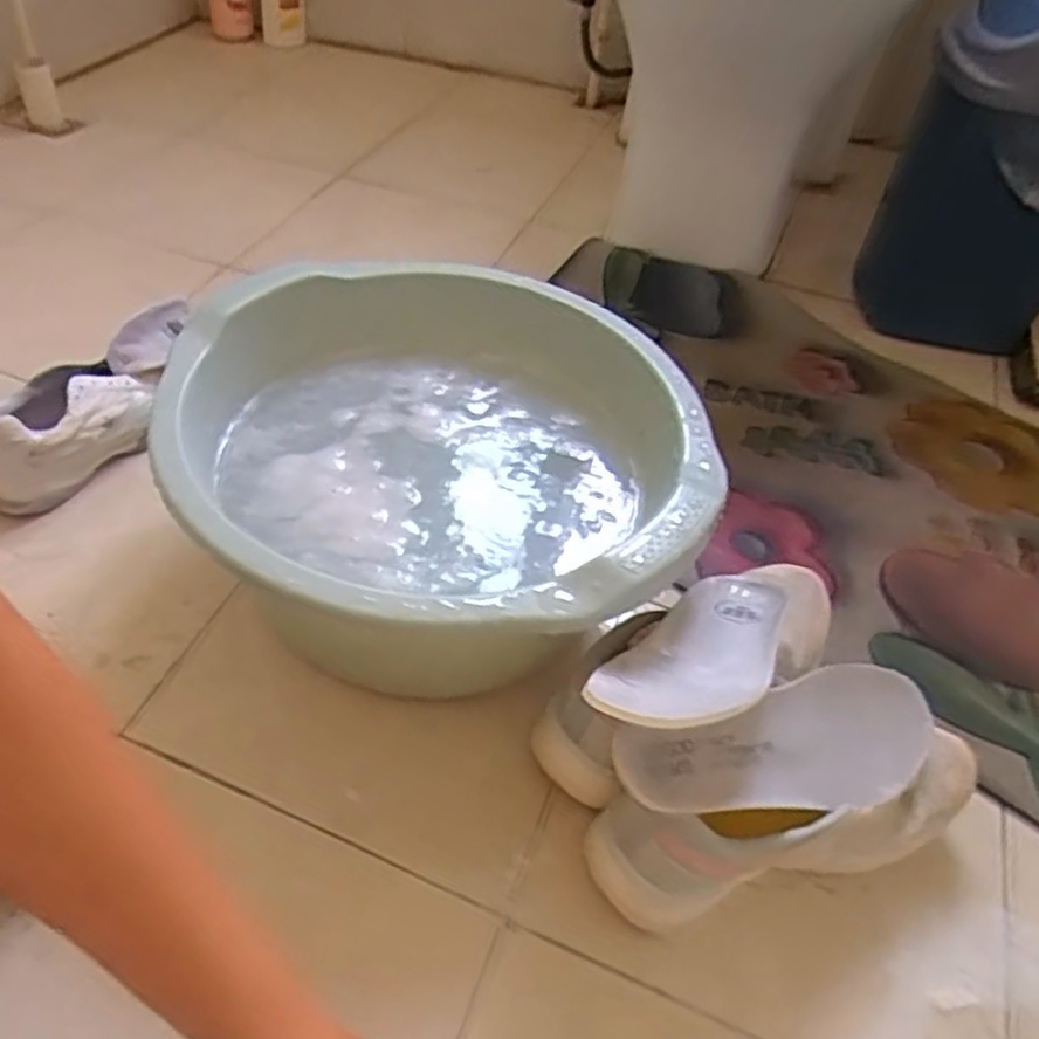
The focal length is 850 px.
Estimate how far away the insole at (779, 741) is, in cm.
51.8
